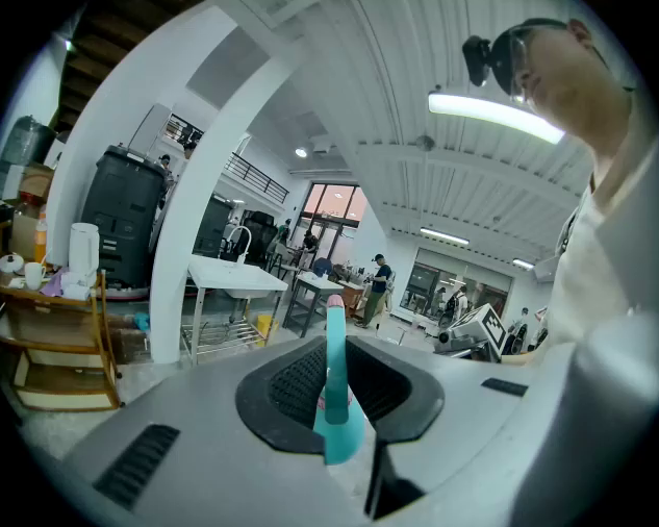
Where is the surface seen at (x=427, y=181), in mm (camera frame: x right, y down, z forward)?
(1568, -1313, 2101)

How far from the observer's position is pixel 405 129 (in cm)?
136.8

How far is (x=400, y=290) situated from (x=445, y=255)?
74.36 inches

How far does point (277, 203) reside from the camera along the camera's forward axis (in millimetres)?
7027

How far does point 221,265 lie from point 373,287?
2.63 m

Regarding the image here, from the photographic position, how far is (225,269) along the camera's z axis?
40.21 inches

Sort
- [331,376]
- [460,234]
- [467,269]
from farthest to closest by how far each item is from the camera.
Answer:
[467,269], [460,234], [331,376]

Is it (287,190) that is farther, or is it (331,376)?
(287,190)

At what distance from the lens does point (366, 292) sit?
3.60 meters

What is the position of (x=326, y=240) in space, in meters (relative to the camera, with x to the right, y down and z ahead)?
(-0.126, -0.947, 6.265)

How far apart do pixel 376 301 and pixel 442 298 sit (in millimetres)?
3025

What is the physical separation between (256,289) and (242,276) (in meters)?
0.15

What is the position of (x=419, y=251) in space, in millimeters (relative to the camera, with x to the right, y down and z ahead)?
(2958, -392, 4760)

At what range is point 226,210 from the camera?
4.469 ft

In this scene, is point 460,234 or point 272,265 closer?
point 272,265

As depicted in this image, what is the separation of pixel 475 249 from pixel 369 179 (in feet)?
13.13

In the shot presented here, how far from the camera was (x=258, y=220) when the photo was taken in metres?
2.09

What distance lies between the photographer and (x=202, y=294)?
2.317 ft

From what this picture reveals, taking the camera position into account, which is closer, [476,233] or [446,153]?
[446,153]

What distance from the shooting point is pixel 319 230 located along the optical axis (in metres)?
6.42

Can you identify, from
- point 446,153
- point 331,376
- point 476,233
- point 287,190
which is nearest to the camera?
point 331,376

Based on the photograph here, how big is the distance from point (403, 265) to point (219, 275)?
501.6 centimetres

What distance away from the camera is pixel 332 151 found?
5078mm
